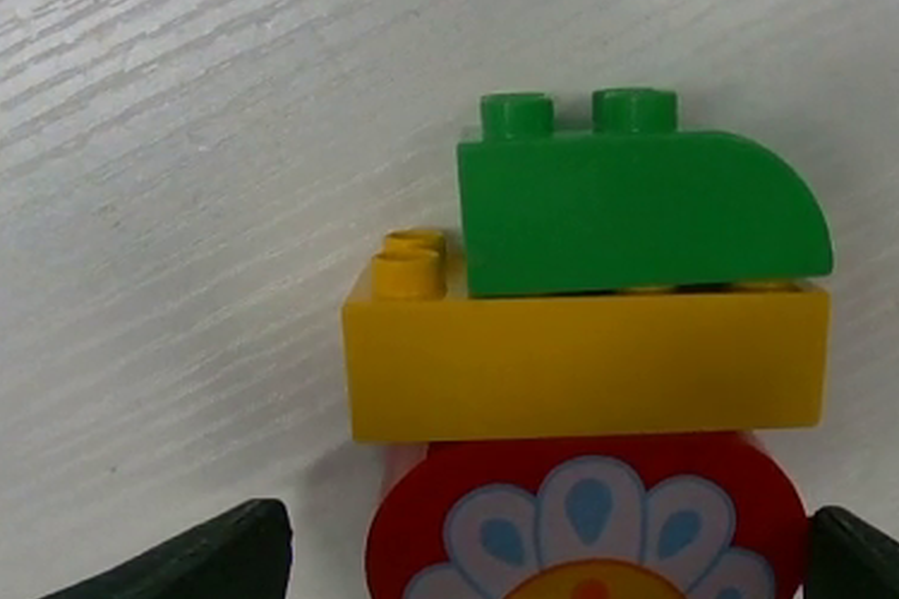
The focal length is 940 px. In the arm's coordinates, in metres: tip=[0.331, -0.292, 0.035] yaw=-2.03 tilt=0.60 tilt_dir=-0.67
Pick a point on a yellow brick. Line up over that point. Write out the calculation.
Yellow brick: pixel (447, 365)
Where the gripper would land: (538, 522)
Gap right in the image: about -0.014 m
Gap up in the image: about 0.030 m
Image right, in the arm's axes = (cos(yaw), sin(yaw)) = (cos(-2.03), sin(-2.03)) = (-0.443, -0.896)
Image up, in the arm's axes = (-sin(yaw), cos(yaw)) = (0.896, -0.443)
Move = gap right * image right + gap up * image up = -0.014 * (-0.443, -0.896) + 0.030 * (0.896, -0.443) = (0.033, -0.001) m
Target = tip + move = (0.331, -0.292) + (0.033, -0.001) = (0.364, -0.293) m
Length of the move = sqrt(0.033^2 + (-0.001)^2) = 0.033 m
Already lined up (within 0.02 m)? 0.033 >= 0.02, so no
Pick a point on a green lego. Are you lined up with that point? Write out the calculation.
Green lego: pixel (622, 204)
Where the gripper would land: (538, 522)
Gap right in the image: about 0.009 m
Gap up in the image: about 0.050 m
Image right, in the arm's axes = (cos(yaw), sin(yaw)) = (cos(-2.03), sin(-2.03)) = (-0.443, -0.896)
Image up, in the arm's axes = (-sin(yaw), cos(yaw)) = (0.896, -0.443)
Move = gap right * image right + gap up * image up = 0.009 * (-0.443, -0.896) + 0.050 * (0.896, -0.443) = (0.041, -0.030) m
Target = tip + move = (0.331, -0.292) + (0.041, -0.030) = (0.372, -0.322) m
Length of the move = sqrt(0.041^2 + (-0.030)^2) = 0.051 m
Lined up (within 0.02 m)? 0.051 >= 0.02, so no
